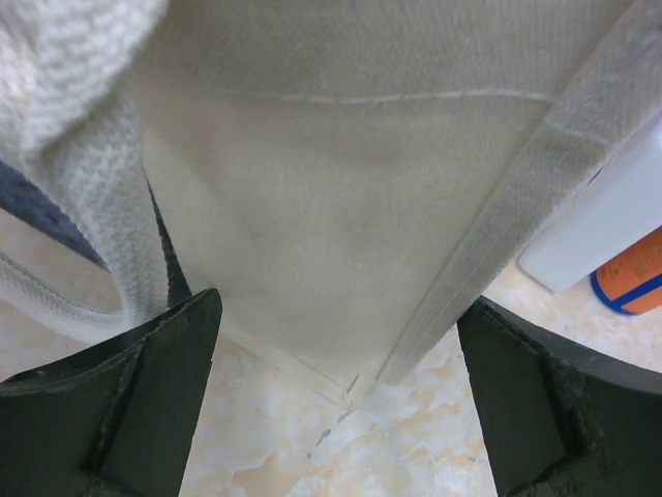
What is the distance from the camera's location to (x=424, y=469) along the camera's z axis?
27.1cm

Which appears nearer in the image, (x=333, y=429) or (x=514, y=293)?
(x=333, y=429)

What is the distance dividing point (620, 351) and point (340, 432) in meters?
0.245

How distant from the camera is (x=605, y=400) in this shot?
0.067 metres

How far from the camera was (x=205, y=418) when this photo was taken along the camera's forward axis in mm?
271

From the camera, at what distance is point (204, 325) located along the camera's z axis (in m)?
0.131

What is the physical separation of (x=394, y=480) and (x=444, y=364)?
90mm

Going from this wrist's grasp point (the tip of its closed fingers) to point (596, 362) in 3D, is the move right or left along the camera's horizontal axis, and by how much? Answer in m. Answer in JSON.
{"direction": "right", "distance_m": 0.055}

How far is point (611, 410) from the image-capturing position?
0.065 metres

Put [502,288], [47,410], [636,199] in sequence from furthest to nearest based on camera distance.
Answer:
[502,288] → [636,199] → [47,410]

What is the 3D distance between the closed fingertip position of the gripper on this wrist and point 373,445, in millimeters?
172

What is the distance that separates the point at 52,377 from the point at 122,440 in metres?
0.021

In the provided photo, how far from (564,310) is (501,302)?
5.8 centimetres

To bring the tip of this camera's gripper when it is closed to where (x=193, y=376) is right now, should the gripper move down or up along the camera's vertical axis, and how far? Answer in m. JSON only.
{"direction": "down", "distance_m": 0.020}

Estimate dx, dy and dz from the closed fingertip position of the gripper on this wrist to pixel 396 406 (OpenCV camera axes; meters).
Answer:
(0.043, 0.094, 0.141)

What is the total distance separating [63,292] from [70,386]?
286 millimetres

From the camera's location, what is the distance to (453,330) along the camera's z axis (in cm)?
32.6

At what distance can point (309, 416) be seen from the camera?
0.279m

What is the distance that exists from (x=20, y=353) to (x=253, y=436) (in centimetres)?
17.3

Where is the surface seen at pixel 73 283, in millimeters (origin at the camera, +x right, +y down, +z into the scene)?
(-202, 26, 307)

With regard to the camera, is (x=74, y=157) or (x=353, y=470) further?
(x=353, y=470)

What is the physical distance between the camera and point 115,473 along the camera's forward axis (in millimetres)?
81

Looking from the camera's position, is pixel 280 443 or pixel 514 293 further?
pixel 514 293

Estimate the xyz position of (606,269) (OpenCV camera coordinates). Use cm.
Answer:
(23.4, 1.8, 34.5)

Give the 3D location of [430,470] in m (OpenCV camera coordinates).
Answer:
(0.064, 0.150, 0.271)

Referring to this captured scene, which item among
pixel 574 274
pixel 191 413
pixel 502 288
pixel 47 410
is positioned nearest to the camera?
pixel 47 410

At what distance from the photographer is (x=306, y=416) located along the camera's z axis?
0.916ft
